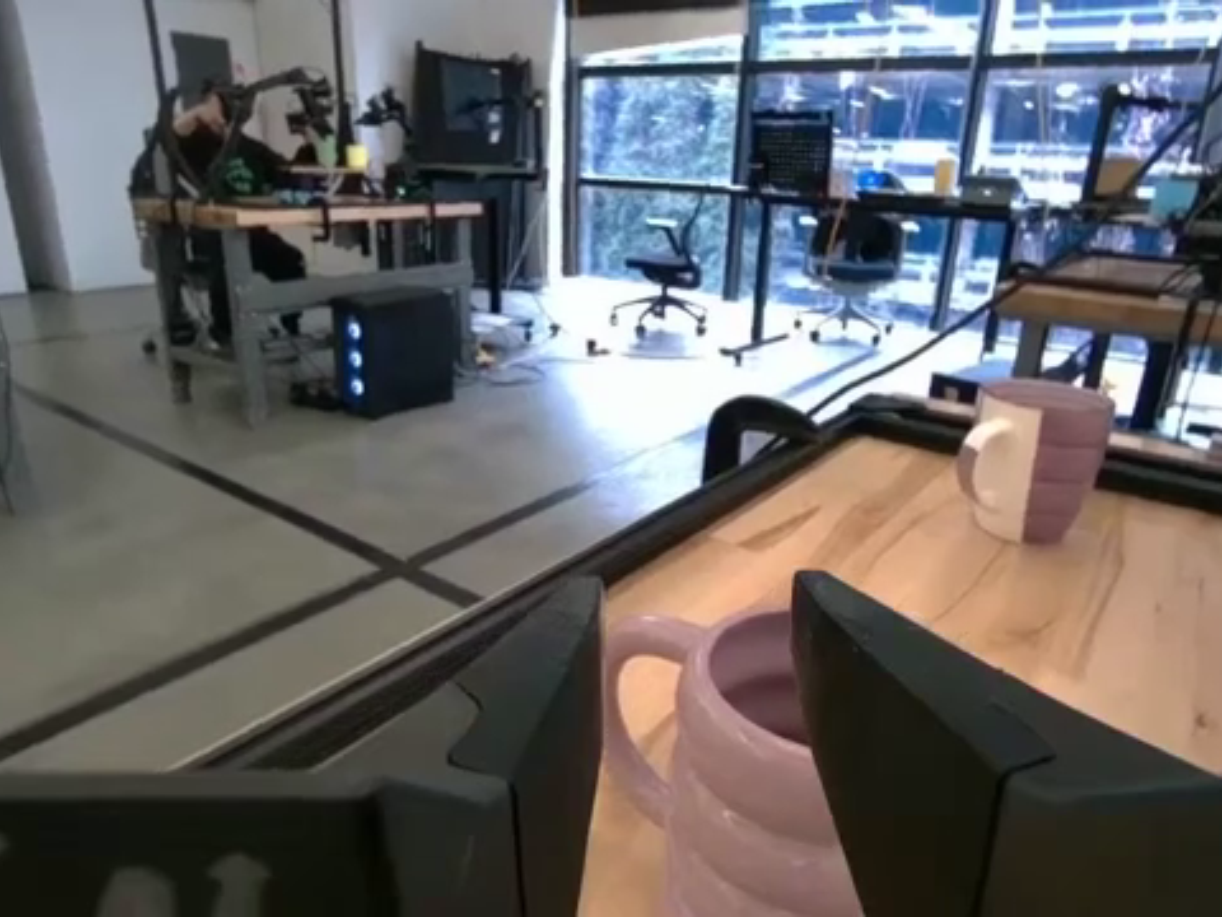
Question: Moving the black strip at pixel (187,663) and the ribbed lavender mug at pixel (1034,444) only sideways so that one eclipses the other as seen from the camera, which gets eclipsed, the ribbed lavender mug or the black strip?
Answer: the black strip

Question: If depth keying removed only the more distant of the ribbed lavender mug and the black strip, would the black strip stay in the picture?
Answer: no

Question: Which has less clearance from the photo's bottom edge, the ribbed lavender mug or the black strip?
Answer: the black strip

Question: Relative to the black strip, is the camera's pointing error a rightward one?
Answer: yes

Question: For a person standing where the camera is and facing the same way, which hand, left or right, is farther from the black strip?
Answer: right

